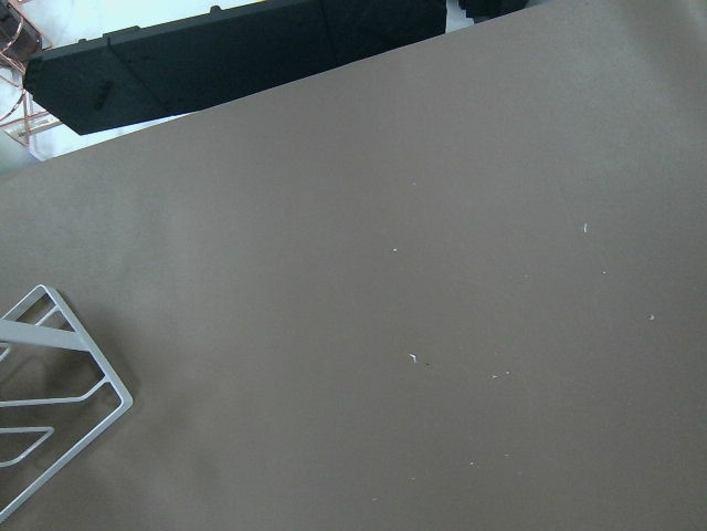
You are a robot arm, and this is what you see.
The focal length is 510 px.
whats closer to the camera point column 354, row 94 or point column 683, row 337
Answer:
Point column 683, row 337
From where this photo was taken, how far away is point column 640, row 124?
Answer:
41.3 cm
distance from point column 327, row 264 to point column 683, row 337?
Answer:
26.9 cm
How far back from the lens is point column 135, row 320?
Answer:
42.9 cm
